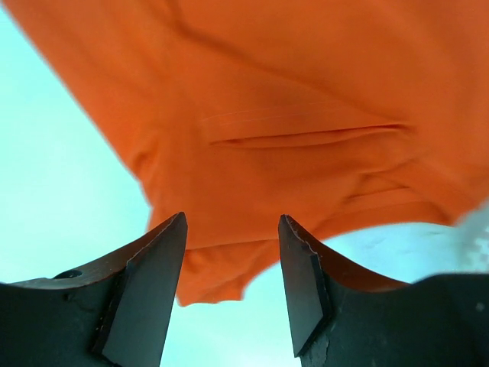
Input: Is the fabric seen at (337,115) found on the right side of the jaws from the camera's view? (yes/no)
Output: yes
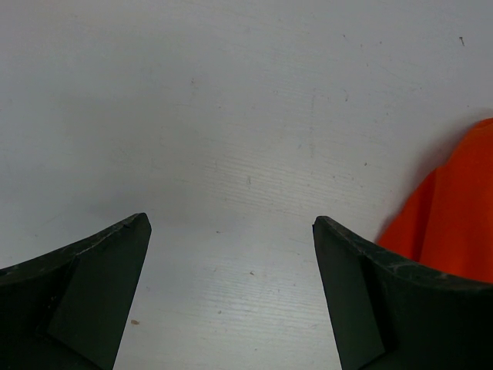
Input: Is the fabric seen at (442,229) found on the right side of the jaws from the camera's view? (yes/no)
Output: yes
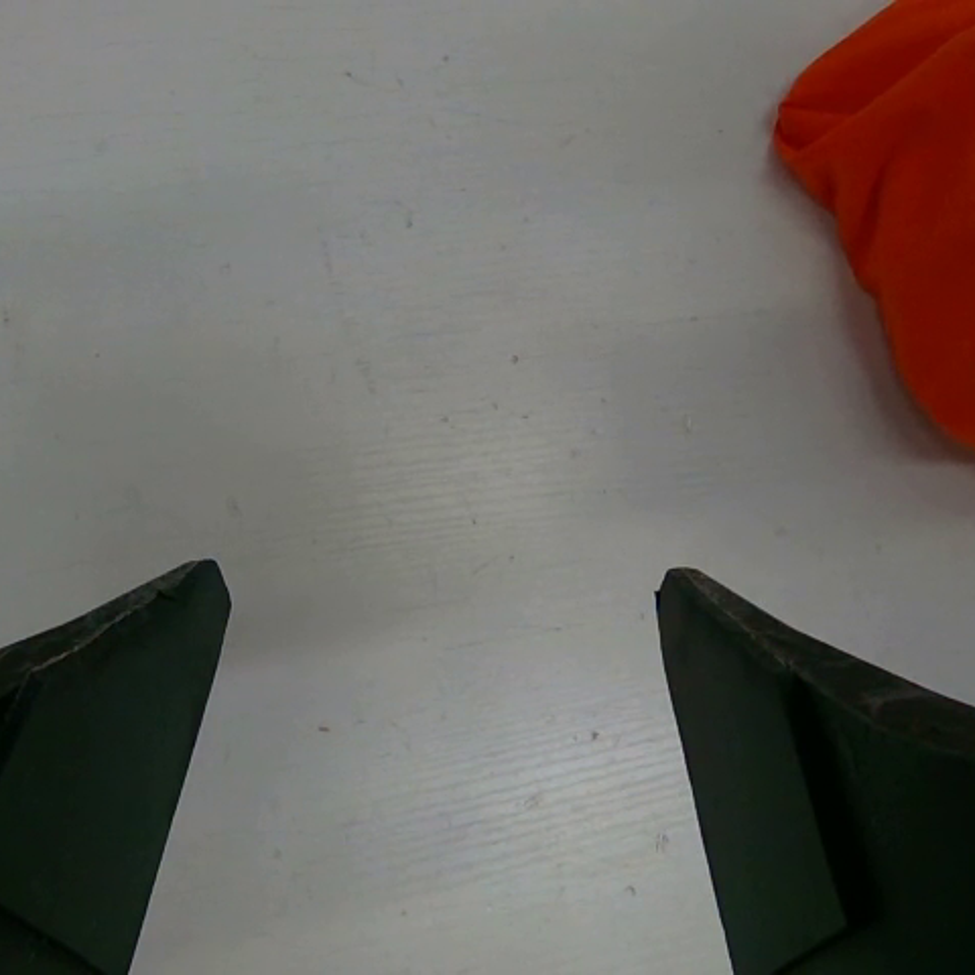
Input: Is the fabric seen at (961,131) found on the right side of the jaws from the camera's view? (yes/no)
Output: yes
